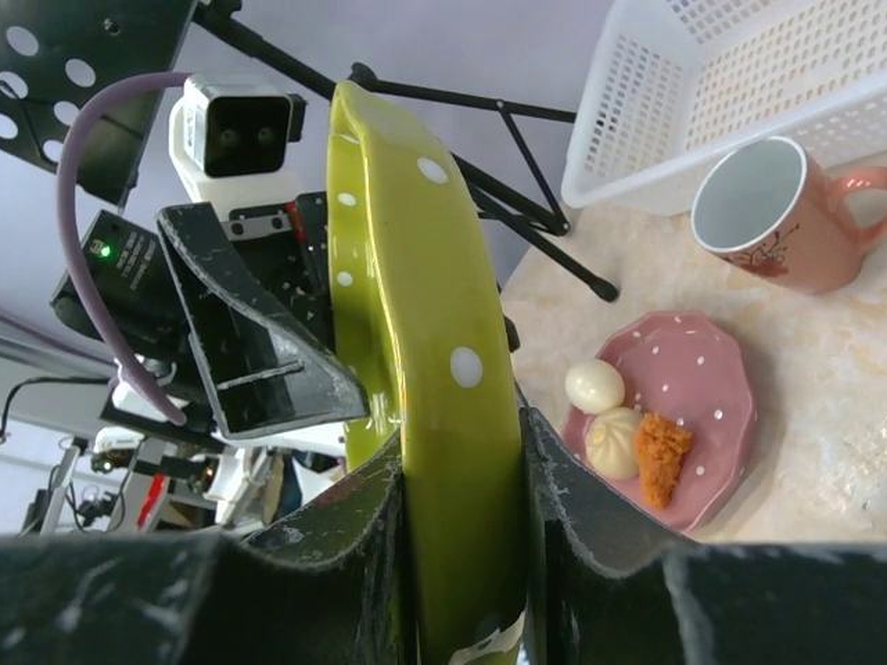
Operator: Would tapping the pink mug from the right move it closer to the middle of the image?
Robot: Yes.
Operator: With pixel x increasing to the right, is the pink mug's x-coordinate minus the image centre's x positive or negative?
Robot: Positive.
